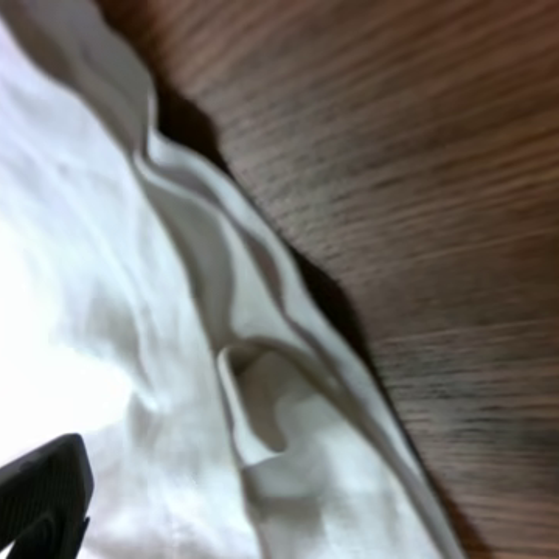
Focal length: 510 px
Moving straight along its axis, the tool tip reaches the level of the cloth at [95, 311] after 0.05 metres.
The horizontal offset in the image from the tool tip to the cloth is 0.07 metres to the left.
